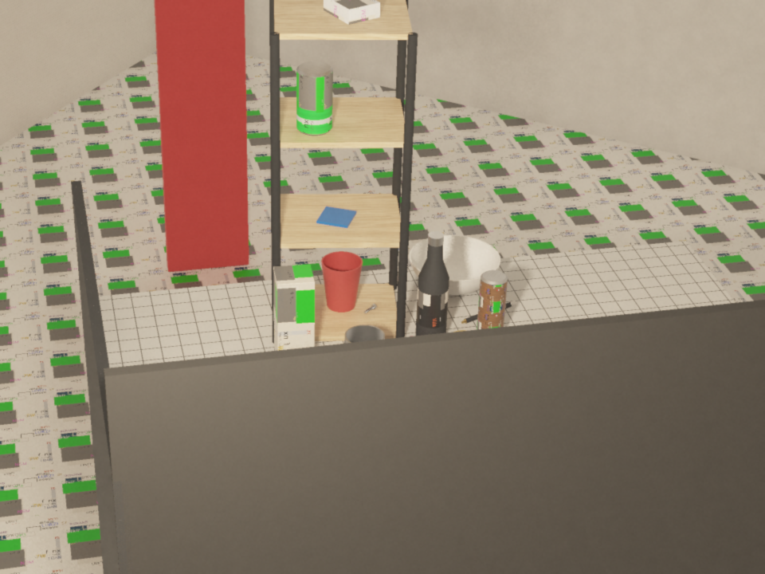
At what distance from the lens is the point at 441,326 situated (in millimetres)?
3038

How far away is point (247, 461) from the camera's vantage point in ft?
7.508

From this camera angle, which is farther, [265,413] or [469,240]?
[469,240]

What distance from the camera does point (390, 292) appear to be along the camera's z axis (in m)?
3.197

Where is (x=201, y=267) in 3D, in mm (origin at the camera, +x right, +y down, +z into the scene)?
(-591, -64, 5099)

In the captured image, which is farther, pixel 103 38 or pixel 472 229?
pixel 103 38

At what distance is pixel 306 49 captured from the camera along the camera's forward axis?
21.279 ft

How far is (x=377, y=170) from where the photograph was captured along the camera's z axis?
18.871 feet

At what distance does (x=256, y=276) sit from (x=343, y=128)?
2235 mm

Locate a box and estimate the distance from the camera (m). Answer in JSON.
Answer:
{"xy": [293, 307], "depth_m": 2.885}

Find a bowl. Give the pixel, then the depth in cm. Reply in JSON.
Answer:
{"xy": [460, 261], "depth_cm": 330.1}

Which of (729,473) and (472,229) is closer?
(729,473)

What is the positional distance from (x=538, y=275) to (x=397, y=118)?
21.90 inches

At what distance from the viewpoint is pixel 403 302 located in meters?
3.013

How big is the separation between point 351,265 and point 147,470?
975 millimetres

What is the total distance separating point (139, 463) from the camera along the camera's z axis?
2246 mm

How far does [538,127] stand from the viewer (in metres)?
6.109

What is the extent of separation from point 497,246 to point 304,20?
2.593m

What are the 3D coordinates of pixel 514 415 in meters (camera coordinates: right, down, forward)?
(0.199, 0.194, 2.361)
